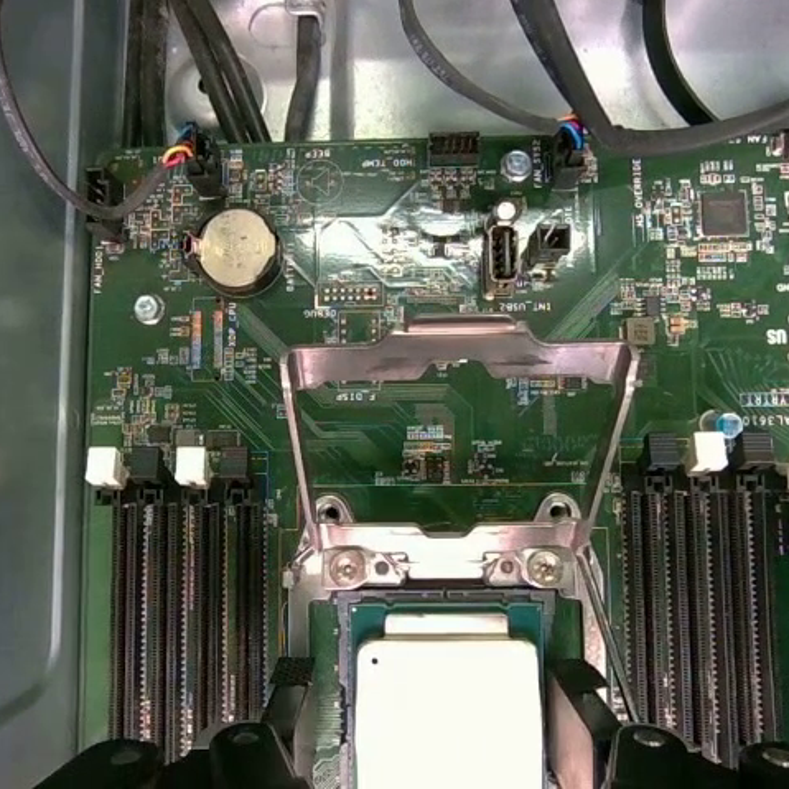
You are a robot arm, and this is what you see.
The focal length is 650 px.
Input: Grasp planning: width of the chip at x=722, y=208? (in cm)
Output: 1.1
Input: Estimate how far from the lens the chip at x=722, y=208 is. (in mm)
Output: 163
